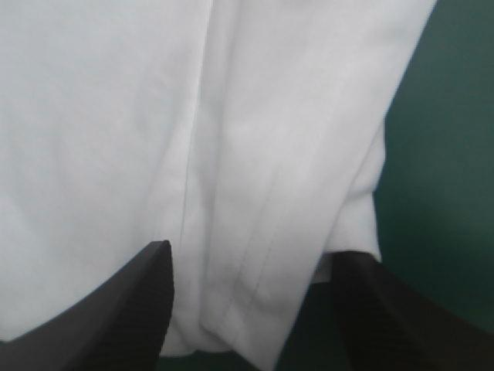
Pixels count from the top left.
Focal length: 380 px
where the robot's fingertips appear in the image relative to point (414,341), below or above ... above
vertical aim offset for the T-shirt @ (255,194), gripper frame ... 3 cm up
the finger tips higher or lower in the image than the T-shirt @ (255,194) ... lower
